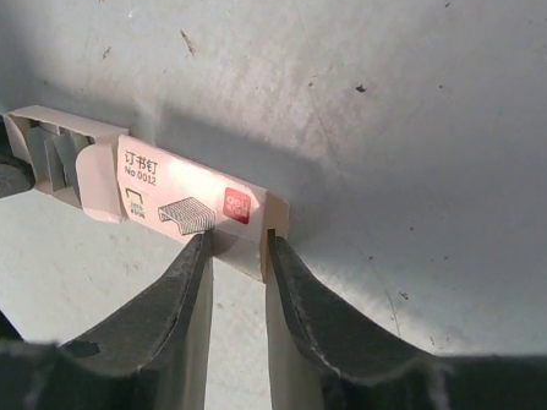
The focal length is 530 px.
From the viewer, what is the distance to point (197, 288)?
0.10 metres

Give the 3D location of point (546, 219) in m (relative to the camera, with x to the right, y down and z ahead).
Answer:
(0.054, 0.003, 0.108)

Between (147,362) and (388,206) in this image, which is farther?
(388,206)

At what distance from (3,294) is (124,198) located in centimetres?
18.9

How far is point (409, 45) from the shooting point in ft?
0.36

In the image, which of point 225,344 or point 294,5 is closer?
point 294,5

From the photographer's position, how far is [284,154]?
14.1 cm

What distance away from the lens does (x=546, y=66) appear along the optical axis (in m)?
0.10

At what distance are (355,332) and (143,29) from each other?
0.11 meters

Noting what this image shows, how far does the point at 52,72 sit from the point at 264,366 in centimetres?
13.1

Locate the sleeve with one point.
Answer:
(192,200)

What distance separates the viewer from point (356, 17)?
11.4cm

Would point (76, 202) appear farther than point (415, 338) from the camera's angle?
Yes

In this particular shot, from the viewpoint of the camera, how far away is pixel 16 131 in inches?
7.49

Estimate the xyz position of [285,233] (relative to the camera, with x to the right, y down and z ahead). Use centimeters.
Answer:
(0.3, 0.8, 14.8)

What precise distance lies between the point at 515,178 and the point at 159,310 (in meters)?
0.07

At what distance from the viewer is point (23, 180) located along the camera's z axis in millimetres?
194

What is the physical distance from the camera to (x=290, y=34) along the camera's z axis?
0.410 feet
